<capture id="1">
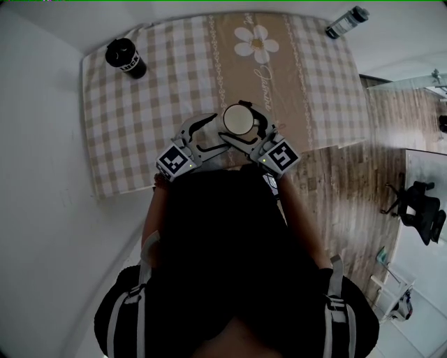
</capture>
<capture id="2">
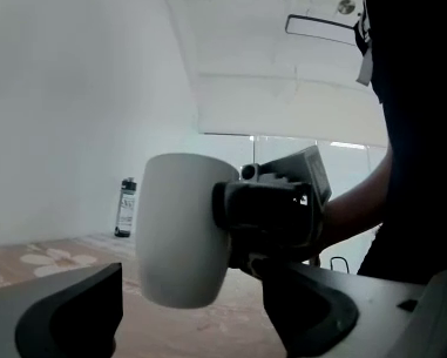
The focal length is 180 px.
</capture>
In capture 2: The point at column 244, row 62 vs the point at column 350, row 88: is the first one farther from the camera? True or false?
False.

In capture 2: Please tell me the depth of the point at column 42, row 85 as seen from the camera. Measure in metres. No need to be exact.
0.31 metres.

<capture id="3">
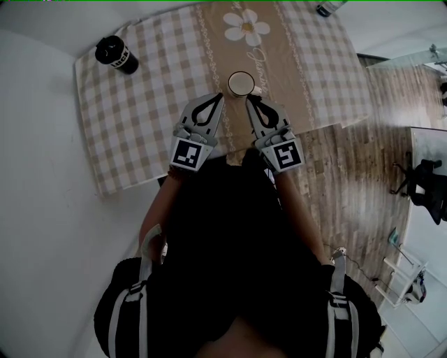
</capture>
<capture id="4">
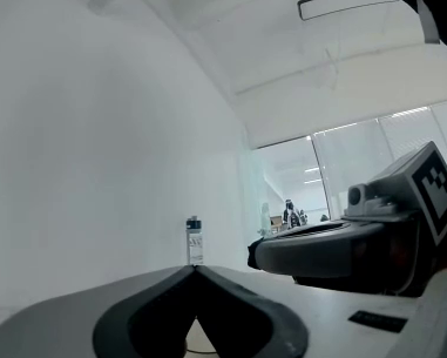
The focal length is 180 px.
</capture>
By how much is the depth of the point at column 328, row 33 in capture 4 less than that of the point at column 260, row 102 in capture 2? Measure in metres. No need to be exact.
1.06 metres.

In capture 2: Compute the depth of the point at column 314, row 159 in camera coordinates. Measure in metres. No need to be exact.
0.19 metres.

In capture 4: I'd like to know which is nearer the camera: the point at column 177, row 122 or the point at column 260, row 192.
The point at column 177, row 122.

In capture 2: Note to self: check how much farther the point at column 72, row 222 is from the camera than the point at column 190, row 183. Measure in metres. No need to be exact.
0.36 metres.

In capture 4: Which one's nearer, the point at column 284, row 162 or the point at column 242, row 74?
The point at column 242, row 74.

